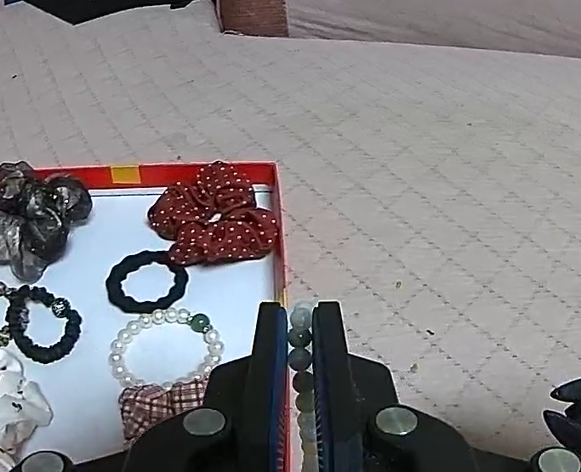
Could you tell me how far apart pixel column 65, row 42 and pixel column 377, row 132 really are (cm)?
About 43 centimetres.
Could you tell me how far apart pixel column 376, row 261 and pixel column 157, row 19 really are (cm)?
About 48 centimetres.
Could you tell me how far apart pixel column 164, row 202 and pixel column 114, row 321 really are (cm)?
About 10 centimetres.
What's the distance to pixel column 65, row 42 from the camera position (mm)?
About 608 millimetres.
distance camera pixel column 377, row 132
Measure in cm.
About 49 centimetres.
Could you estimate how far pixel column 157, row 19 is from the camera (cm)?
About 65 centimetres.
